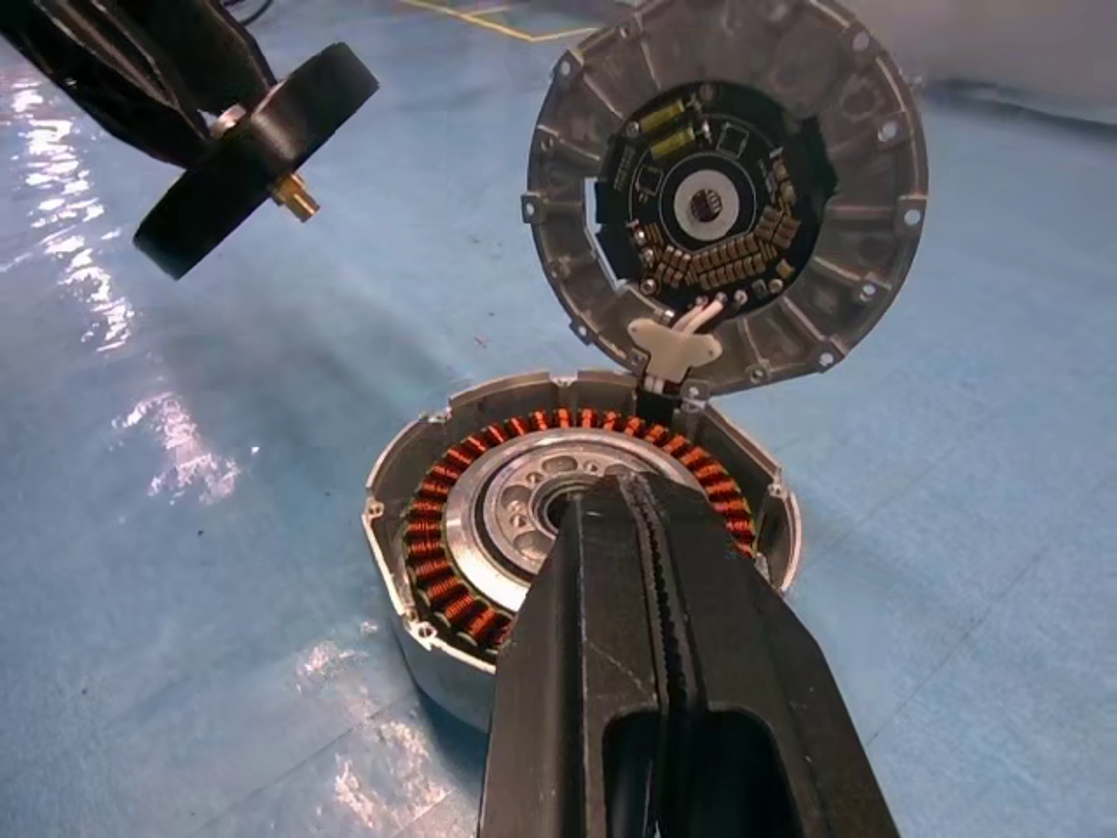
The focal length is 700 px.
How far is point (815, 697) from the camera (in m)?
0.063
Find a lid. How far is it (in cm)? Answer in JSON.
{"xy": [742, 135], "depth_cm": 15.4}
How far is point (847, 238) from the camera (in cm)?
14.9
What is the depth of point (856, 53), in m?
0.134
